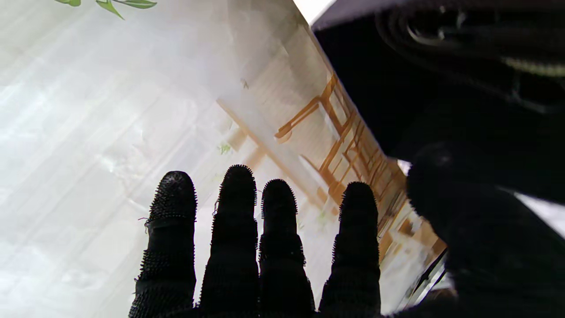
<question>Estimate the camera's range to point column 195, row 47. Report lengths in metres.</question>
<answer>About 0.382 metres</answer>
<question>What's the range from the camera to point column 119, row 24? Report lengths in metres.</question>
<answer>About 0.325 metres</answer>
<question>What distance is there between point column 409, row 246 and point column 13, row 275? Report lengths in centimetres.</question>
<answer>About 134.6 centimetres</answer>
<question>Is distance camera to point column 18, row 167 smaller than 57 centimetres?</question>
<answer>Yes</answer>
